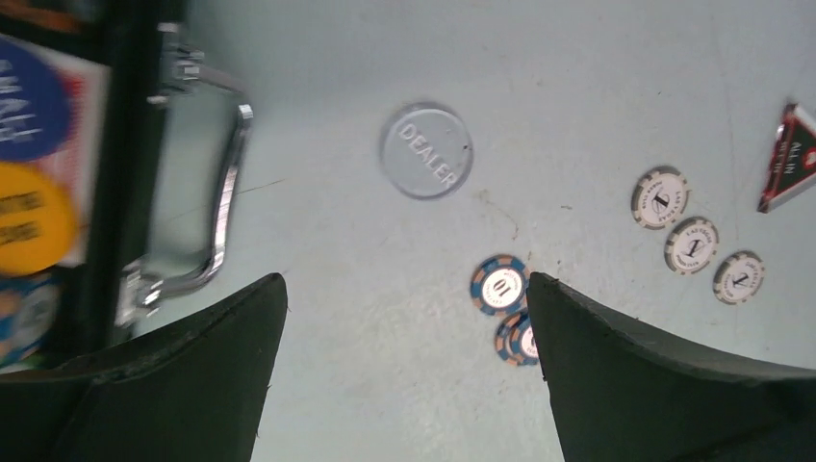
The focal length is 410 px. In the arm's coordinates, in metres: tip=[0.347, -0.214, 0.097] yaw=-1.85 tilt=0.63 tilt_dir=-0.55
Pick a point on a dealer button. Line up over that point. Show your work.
Dealer button: at (425, 150)
Spot straight below the gripper: (375, 221)
Gap right in the image: about 0.029 m
Gap up in the image: about 0.040 m
Image right, in the arm's axes = (cos(yaw), sin(yaw)) = (cos(-1.85), sin(-1.85)) = (-0.276, -0.961)
Image up, in the arm's axes = (-sin(yaw), cos(yaw)) = (0.961, -0.276)
Move = gap right * image right + gap up * image up = 0.029 * (-0.276, -0.961) + 0.040 * (0.961, -0.276) = (0.030, -0.039) m
Goal = tip + move = (0.347, -0.214) + (0.030, -0.039) = (0.377, -0.253) m
Distance to move = sqrt(0.030^2 + (-0.039)^2) = 0.049 m
Lined up before the move (within 0.02 m)? 0.049 >= 0.02, so no
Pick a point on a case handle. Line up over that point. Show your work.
Case handle: at (223, 200)
Spot straight below the gripper: (375, 221)
Gap right in the image: about -0.077 m
Gap up in the image: about 0.016 m
Image right, in the arm's axes = (cos(yaw), sin(yaw)) = (cos(-1.85), sin(-1.85)) = (-0.276, -0.961)
Image up, in the arm's axes = (-sin(yaw), cos(yaw)) = (0.961, -0.276)
Move = gap right * image right + gap up * image up = -0.077 * (-0.276, -0.961) + 0.016 * (0.961, -0.276) = (0.037, 0.070) m
Goal = tip + move = (0.347, -0.214) + (0.037, 0.070) = (0.384, -0.144) m
Distance to move = sqrt(0.037^2 + 0.070^2) = 0.079 m
Lined up before the move (within 0.02 m)? 0.079 >= 0.02, so no
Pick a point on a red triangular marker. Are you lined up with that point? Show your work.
Red triangular marker: at (791, 159)
Spot straight below the gripper: (375, 221)
Gap right in the image: about 0.282 m
Gap up in the image: about 0.030 m
Image right, in the arm's axes = (cos(yaw), sin(yaw)) = (cos(-1.85), sin(-1.85)) = (-0.276, -0.961)
Image up, in the arm's axes = (-sin(yaw), cos(yaw)) = (0.961, -0.276)
Move = gap right * image right + gap up * image up = 0.282 * (-0.276, -0.961) + 0.030 * (0.961, -0.276) = (-0.049, -0.279) m
Goal = tip + move = (0.347, -0.214) + (-0.049, -0.279) = (0.298, -0.493) m
Distance to move = sqrt((-0.049)^2 + (-0.279)^2) = 0.283 m
Lined up (within 0.02 m)? 0.283 >= 0.02, so no
